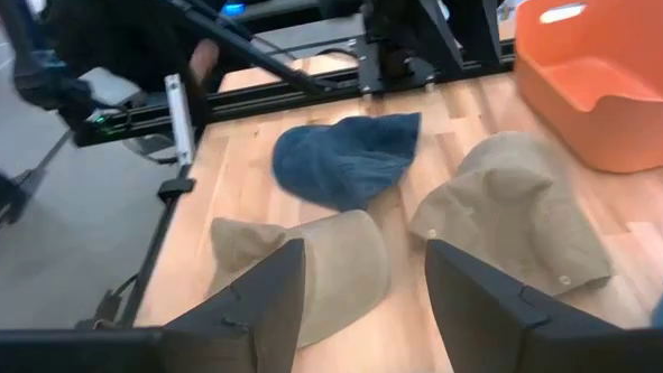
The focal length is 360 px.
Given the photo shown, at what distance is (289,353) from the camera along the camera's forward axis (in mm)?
84

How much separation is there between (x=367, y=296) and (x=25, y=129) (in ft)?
10.36

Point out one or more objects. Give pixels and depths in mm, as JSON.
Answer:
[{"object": "tan hat", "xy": [314, 268], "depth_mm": 382}, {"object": "blue hat", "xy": [349, 157], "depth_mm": 476}]

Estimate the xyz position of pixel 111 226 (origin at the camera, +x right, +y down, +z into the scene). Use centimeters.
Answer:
(-106.1, 19.6, 174.9)

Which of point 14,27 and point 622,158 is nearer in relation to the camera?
point 622,158

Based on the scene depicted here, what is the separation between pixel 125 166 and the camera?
206.8cm

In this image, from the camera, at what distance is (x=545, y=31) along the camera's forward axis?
555 millimetres

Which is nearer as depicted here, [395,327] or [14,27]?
[395,327]

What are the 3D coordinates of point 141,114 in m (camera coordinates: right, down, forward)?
(-0.374, -0.141, 0.720)

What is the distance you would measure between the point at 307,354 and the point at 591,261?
28.5 cm

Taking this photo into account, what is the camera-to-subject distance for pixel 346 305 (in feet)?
1.27

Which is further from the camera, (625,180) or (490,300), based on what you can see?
(625,180)

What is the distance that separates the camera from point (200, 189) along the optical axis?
1.857 feet

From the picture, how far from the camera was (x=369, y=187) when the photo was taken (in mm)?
444

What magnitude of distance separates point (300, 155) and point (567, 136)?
1.155 ft

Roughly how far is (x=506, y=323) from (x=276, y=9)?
0.91 m

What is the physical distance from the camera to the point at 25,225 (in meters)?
1.90

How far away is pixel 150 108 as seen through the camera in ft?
2.38
